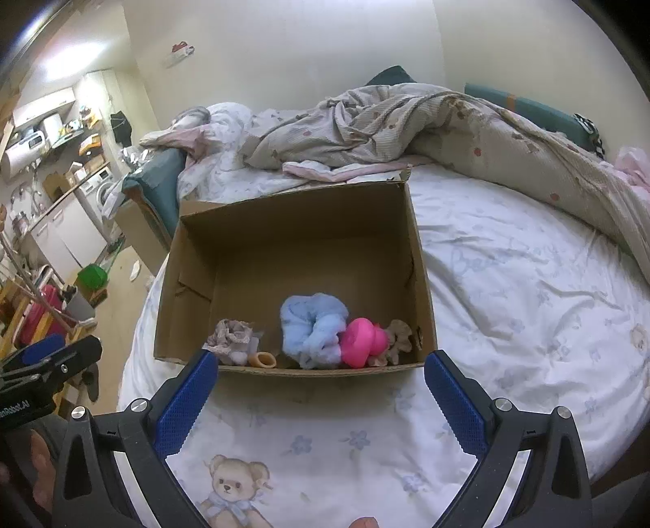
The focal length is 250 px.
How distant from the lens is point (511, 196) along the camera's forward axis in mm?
444

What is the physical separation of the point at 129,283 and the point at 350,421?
1.84 m

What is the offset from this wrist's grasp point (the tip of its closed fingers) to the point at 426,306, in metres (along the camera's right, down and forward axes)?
(0.088, -0.015, 0.073)

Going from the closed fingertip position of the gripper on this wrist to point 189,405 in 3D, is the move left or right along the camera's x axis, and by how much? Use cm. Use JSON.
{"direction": "left", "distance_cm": 5.3}

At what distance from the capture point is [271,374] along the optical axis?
199 mm

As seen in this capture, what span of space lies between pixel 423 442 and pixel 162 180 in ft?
2.57

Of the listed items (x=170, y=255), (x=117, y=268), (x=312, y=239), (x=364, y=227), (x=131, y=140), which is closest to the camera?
(x=170, y=255)

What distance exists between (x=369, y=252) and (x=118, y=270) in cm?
221.0

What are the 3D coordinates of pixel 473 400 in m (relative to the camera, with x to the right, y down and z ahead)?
(0.051, 0.040, 0.067)

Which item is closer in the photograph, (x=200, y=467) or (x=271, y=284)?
(x=200, y=467)

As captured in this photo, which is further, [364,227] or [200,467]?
[364,227]

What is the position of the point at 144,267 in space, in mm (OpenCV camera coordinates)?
(-1283, -100, 1464)

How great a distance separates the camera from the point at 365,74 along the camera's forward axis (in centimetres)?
118.9

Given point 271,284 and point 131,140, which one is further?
point 131,140

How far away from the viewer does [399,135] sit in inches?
22.44

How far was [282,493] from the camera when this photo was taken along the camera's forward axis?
183 mm

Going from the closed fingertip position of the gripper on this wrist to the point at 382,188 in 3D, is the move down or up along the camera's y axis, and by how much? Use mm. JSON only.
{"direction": "up", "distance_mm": 136}

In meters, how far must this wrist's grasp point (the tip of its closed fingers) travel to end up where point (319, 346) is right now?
0.09

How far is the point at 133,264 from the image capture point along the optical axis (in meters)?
1.56

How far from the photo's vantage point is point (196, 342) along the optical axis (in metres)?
0.30

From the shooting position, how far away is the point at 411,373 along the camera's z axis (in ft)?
0.84

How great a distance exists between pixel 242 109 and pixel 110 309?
5.054 ft

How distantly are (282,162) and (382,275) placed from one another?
626 mm

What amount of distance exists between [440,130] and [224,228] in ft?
2.10

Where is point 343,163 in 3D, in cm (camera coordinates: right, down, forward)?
(6.0, -35.7, 69.7)

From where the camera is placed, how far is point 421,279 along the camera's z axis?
8.33 inches

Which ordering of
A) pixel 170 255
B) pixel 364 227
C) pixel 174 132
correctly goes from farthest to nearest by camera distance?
pixel 174 132 > pixel 364 227 > pixel 170 255
